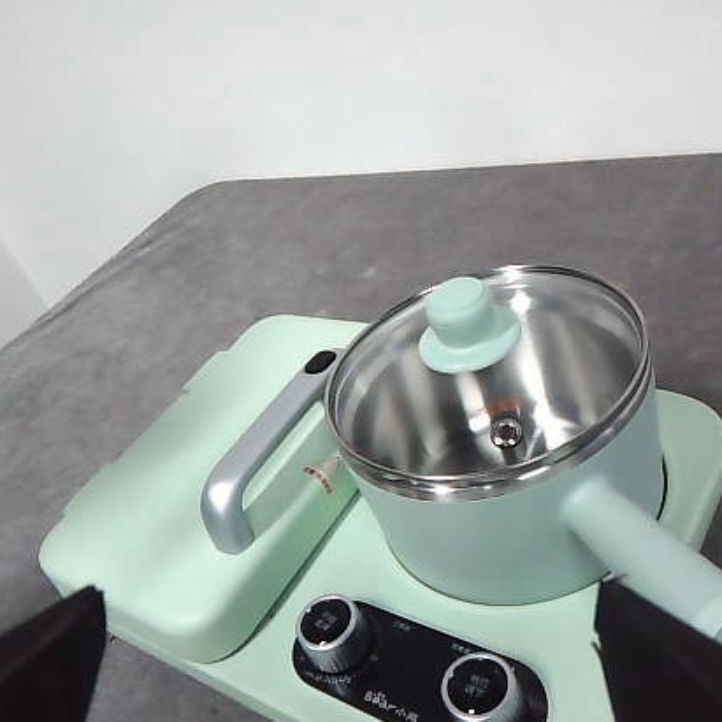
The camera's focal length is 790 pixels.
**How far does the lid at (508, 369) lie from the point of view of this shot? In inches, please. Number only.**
15.0

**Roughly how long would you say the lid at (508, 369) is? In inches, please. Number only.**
6.0

